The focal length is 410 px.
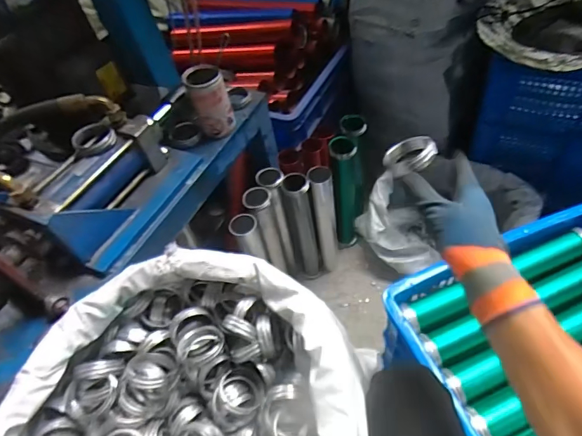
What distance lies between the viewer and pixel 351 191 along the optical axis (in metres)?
1.015

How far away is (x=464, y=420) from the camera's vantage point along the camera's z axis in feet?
1.669

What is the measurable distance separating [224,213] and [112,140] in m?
0.475

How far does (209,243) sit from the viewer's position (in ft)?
3.595

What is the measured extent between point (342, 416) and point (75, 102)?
1.748 ft

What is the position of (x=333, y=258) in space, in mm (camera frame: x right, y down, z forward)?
(115, 110, 1082)

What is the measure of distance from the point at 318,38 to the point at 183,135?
1.656ft

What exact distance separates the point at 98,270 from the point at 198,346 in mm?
177

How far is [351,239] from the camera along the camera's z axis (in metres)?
1.136

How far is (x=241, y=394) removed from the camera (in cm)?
52.8

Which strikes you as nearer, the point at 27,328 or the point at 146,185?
the point at 27,328

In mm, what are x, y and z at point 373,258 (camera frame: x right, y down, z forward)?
(228, 112, 1100)

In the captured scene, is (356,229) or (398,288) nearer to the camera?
(398,288)

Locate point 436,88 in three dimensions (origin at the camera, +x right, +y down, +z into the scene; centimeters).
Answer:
(38.0, -33.7, 102.6)

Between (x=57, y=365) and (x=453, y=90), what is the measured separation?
100.1cm

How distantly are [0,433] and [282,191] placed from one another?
56.6 centimetres

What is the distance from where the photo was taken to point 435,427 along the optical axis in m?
0.462

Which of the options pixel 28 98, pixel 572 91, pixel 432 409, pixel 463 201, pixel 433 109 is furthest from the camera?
pixel 433 109

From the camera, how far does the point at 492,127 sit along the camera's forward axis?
3.191ft

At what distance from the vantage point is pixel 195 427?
19.86 inches

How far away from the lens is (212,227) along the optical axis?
1.093 meters

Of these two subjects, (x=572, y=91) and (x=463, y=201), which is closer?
(x=463, y=201)

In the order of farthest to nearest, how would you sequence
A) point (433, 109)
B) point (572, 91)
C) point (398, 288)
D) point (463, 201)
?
point (433, 109) > point (572, 91) > point (398, 288) > point (463, 201)
